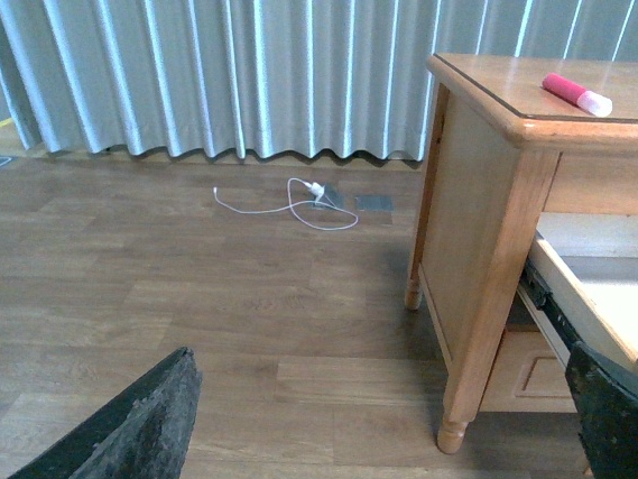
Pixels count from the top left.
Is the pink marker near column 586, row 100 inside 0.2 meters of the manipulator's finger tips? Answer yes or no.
no
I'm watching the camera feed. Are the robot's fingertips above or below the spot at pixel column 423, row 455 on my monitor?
above
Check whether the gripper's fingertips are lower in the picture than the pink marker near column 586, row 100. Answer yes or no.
yes
